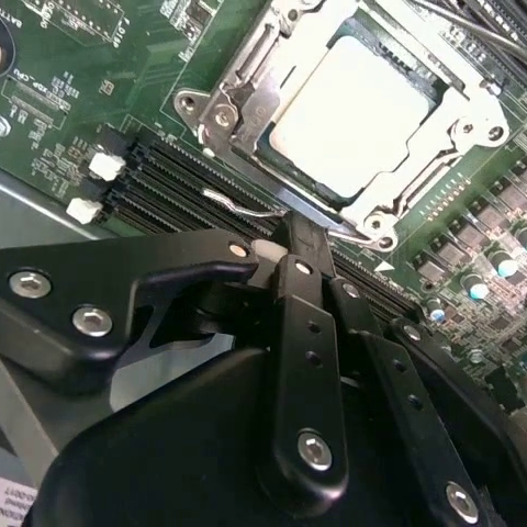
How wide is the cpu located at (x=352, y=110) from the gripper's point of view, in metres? 0.044 metres
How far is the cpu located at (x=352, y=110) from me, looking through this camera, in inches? 5.7 inches
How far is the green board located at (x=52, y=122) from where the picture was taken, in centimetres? 15.6 centimetres
